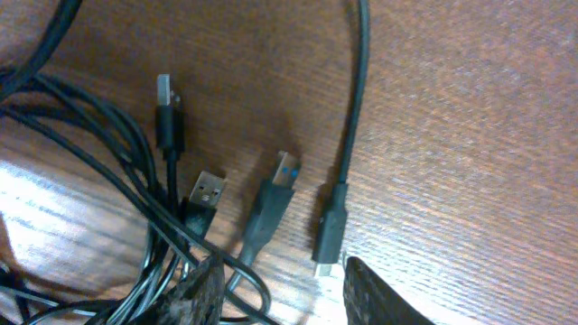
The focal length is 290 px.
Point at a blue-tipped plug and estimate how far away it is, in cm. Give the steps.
Position in the image: (275, 194)
Edges: (255, 202), (282, 215)
Size in the image = sqrt((282 - 255)**2 + (215 - 202)**2) = 30 px
Actual size ~ 1.2 cm
Depth = focal length * actual size / size in the image = 290 * 1.2 / 30 = 11.6 cm
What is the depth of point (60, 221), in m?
0.13
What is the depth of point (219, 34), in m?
0.12
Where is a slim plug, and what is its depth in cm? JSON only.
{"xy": [330, 231], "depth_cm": 12.6}
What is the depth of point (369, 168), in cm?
12.6
